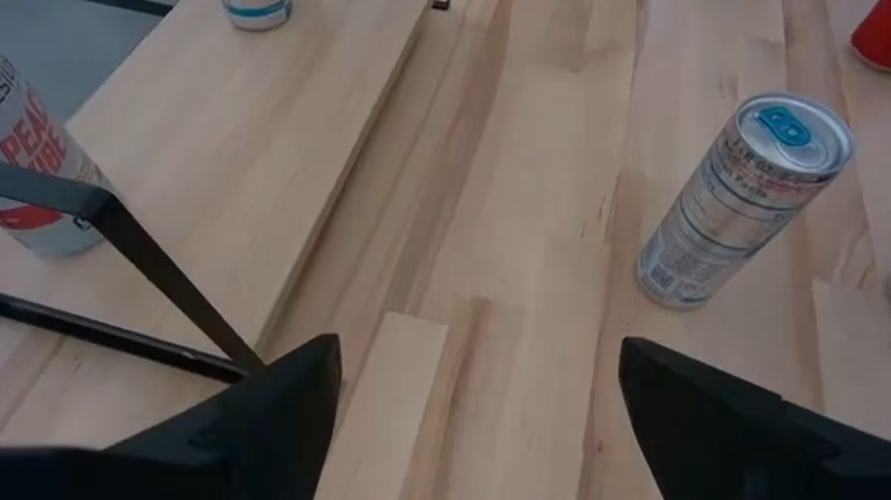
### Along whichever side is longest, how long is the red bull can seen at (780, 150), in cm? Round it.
Roughly 14 centimeters at its longest.

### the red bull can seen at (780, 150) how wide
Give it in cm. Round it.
About 5 centimeters.

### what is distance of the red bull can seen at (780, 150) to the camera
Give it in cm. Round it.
That's 23 centimeters.

